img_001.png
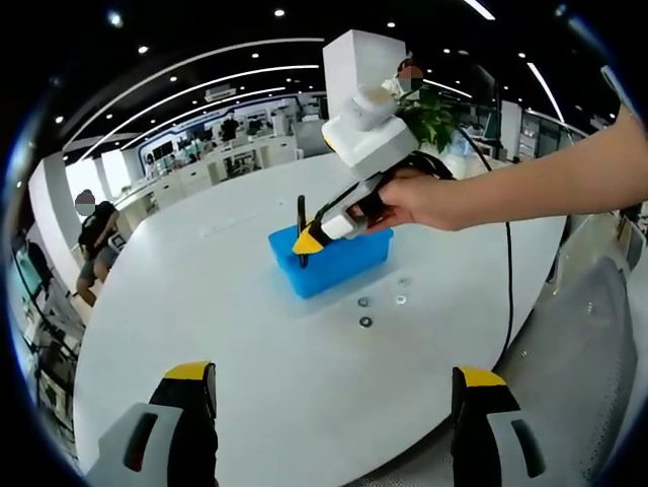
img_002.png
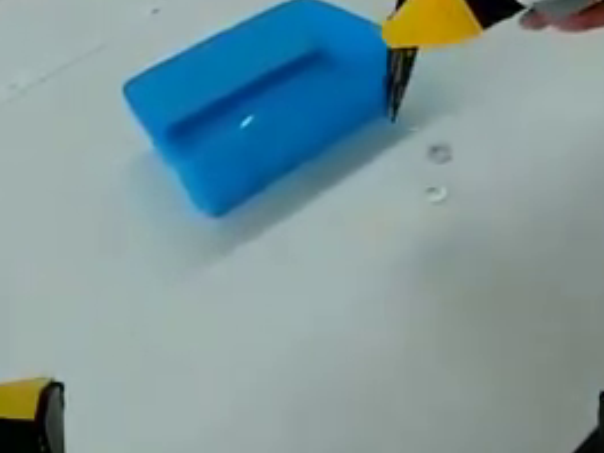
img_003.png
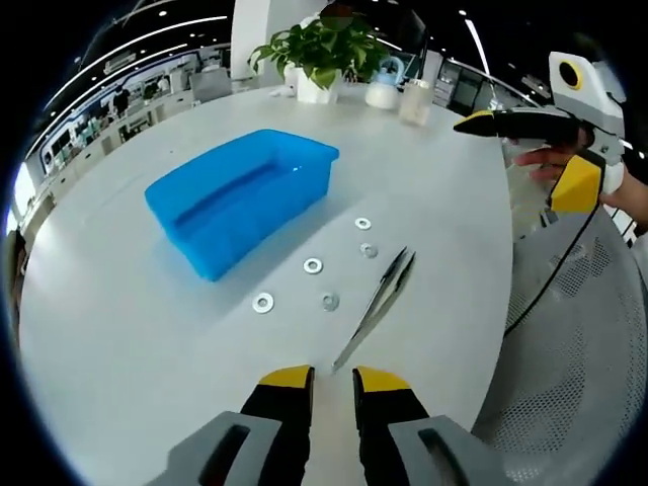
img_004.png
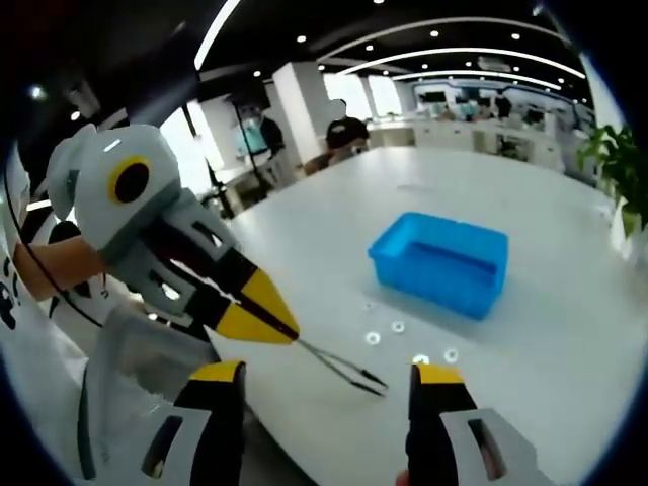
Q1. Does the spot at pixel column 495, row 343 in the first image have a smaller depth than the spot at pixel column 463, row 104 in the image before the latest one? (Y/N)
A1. Y

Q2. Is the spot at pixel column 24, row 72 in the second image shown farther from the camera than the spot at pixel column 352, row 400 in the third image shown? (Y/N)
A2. Y

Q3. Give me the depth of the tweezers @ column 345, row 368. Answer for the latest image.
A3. 20.3 centimeters

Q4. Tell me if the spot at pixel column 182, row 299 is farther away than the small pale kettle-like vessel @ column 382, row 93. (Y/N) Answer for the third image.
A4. N

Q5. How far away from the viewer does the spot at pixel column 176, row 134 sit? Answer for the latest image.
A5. 263.7 centimeters

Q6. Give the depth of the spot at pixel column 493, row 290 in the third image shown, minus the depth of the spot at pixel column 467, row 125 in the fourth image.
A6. -149.5 centimeters

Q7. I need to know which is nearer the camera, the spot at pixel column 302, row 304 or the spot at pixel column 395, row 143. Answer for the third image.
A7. the spot at pixel column 302, row 304

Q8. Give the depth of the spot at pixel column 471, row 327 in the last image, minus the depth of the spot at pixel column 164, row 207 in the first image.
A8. -171.1 centimeters

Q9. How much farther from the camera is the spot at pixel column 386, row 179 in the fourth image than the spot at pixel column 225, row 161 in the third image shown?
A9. 41.7 centimeters

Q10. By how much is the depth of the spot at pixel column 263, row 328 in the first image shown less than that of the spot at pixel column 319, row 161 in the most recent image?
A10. 193.0 centimeters

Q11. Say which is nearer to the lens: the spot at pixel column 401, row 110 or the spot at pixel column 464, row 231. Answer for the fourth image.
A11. the spot at pixel column 464, row 231

